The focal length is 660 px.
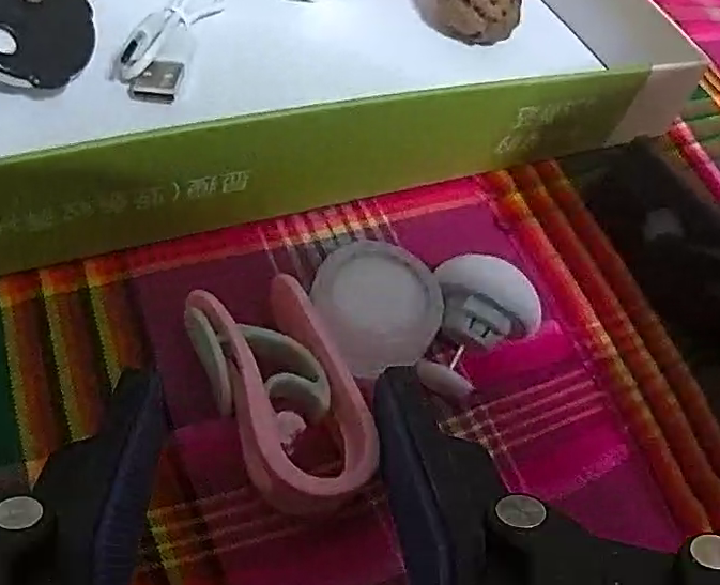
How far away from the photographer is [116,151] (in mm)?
113

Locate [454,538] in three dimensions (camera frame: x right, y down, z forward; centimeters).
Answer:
(1.3, 3.2, 8.1)

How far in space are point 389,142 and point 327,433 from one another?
67 mm

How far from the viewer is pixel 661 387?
15.8 cm

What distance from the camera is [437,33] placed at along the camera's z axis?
0.21 metres

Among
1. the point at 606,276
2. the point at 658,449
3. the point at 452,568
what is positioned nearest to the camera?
the point at 452,568

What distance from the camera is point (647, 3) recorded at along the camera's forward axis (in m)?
0.20

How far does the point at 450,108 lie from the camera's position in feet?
0.48

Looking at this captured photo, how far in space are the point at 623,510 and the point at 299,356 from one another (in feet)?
0.27

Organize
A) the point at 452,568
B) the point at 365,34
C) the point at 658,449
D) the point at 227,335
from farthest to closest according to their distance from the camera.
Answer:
the point at 365,34
the point at 658,449
the point at 227,335
the point at 452,568

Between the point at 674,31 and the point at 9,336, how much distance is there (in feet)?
0.72

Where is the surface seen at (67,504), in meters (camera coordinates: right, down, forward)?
(-0.038, 0.030, 0.080)

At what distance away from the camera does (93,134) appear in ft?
0.51

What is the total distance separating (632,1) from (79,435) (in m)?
0.22

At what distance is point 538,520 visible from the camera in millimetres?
82

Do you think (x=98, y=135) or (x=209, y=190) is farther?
(x=98, y=135)

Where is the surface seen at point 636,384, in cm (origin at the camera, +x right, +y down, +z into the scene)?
(7.0, 2.4, 15.7)

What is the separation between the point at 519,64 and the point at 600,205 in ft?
0.20

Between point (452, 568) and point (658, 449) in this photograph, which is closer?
point (452, 568)

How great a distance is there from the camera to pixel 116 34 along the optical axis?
7.02 inches

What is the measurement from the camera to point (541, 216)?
0.18m

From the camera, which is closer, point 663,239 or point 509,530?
point 509,530

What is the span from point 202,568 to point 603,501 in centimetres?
8.7
